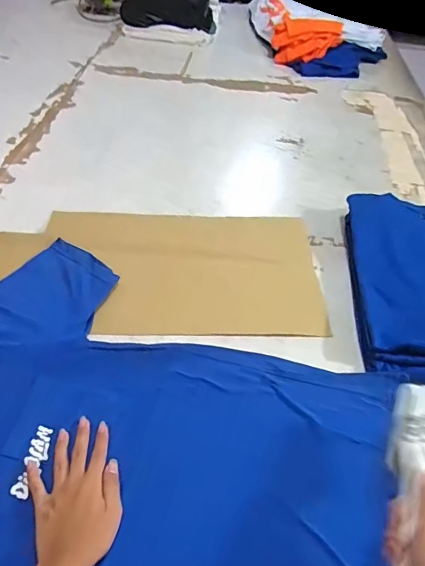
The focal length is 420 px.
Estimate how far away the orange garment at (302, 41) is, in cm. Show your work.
Edges: (271, 38), (342, 38)
Physical size ≈ 22.4 cm
Apparent size = 342 - 271 = 71 px
Distance = focal length * physical size / apparent size = 420 * 22.4 / 71 = 132.5 cm
